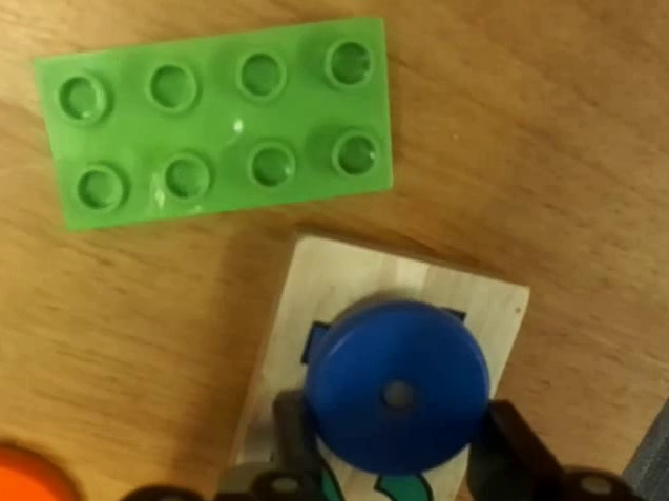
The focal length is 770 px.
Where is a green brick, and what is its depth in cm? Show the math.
Pixel: (208, 125)
Edge pixels: (50, 145), (388, 101)
Apparent size = √((388 − 50)² + (145 − 101)²) = 341 px
Actual size ≈ 6.4 cm
Distance from the camera = focal length × actual size / apparent size = 770 × 6.4 / 341 = 14.5 cm
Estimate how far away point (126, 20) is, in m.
0.155
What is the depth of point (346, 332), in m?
0.154
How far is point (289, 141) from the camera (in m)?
0.146
